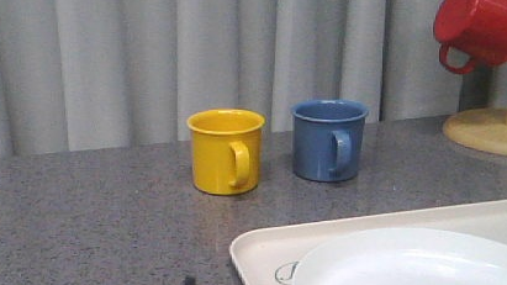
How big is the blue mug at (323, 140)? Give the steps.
True size ≈ 6.6 cm
Edge pixels: (294, 140), (362, 140)
Apparent size = 362 - 294 = 68 px
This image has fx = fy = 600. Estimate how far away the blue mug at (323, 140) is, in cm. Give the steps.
Distance from the camera = focal length * true size / apparent size = 600 * 6.6 / 68 = 58.2 cm
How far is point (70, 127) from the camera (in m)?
0.725
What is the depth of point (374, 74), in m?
0.761
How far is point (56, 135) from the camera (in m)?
0.739
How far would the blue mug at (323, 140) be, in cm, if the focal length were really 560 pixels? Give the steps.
Distance from the camera = focal length * true size / apparent size = 560 * 6.6 / 68 = 54.4 cm
